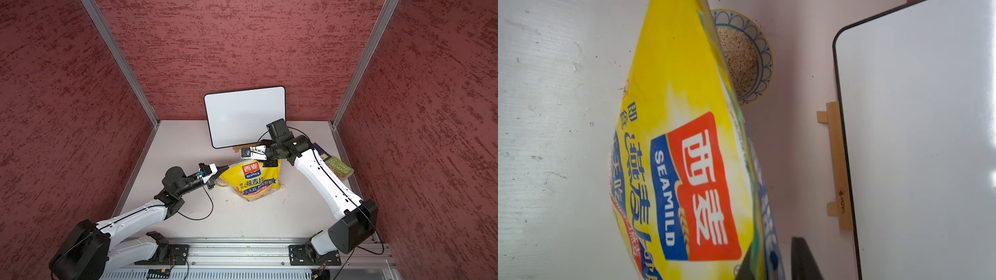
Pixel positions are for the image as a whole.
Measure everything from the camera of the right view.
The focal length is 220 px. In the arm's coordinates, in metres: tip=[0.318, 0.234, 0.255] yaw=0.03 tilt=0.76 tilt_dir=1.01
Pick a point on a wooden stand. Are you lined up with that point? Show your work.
Wooden stand: at (839, 167)
Going straight down, the gripper lands at: (777, 252)
Offset right in the picture ≈ 0.205 m
Offset up in the picture ≈ 0.028 m
Picture right, in the arm's axes = (cos(yaw), sin(yaw)) = (cos(0.03), sin(0.03)) = (1.000, 0.030)
Picture up, in the arm's axes = (-sin(yaw), cos(yaw)) = (-0.030, 1.000)
Move = offset right × picture right + offset up × picture up = 0.205 × (1.000, 0.030) + 0.028 × (-0.030, 1.000) = (0.204, 0.034) m
Goal = tip + move = (0.318, 0.234) + (0.204, 0.034) = (0.522, 0.268) m
Length of the move = √(0.204² + 0.034²) = 0.207 m
Lined up (within 0.02 m)? 0.207 ≥ 0.02, so no
